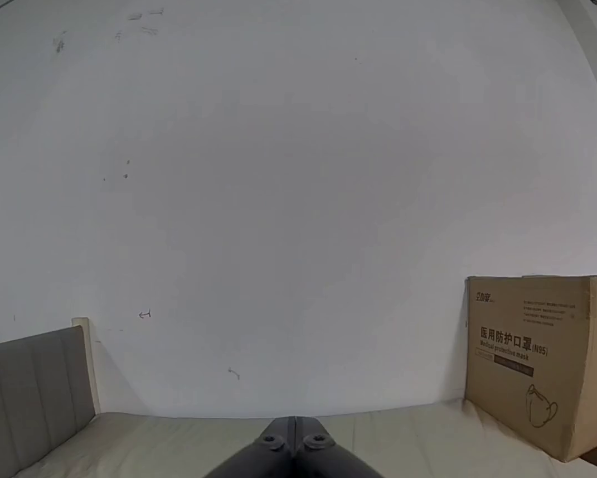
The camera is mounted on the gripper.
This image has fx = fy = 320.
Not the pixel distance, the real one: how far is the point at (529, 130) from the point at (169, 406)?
Around 203.6 centimeters

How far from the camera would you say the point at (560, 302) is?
Around 64.5 centimeters

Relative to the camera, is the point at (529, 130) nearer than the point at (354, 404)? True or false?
False

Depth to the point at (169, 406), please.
Around 102.3 centimeters

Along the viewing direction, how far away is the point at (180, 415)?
Around 102.1 centimeters

